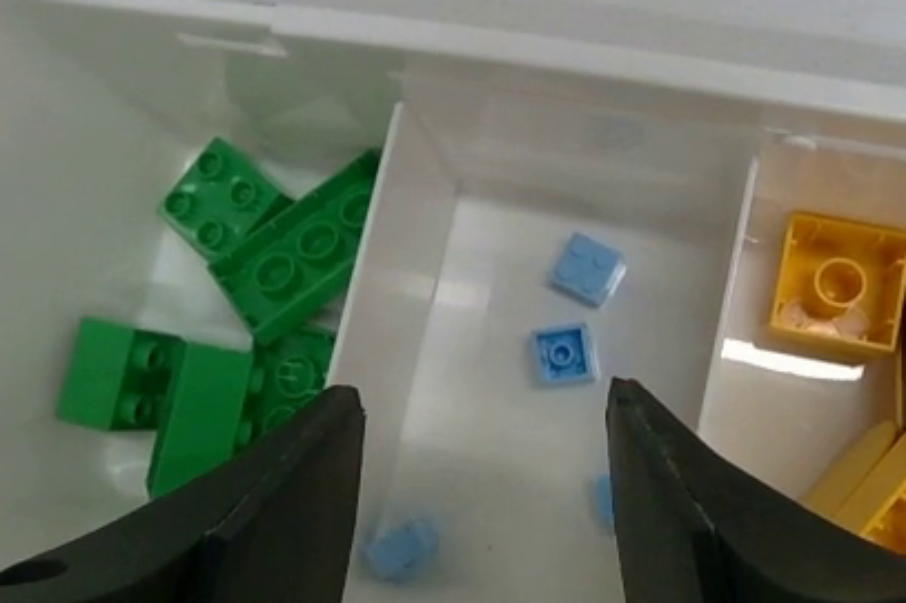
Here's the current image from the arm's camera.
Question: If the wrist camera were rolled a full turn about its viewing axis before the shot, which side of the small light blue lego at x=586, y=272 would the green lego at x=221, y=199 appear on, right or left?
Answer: left

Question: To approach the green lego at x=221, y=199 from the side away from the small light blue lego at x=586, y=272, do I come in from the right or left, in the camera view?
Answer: left

